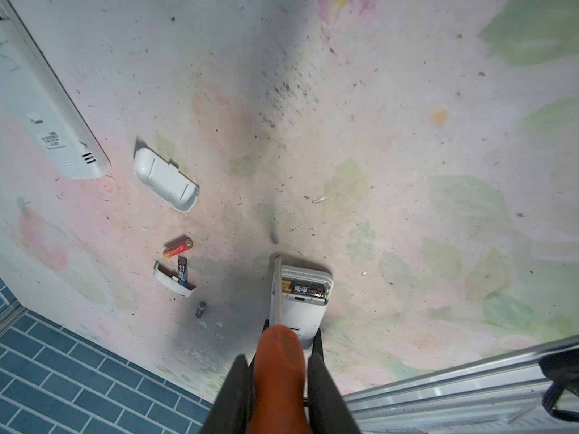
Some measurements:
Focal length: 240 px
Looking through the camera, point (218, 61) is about 14.5cm away.
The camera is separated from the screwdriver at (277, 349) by 8.4cm.
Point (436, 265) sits 19.2cm from the camera.
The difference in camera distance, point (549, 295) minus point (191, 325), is -20.4cm.
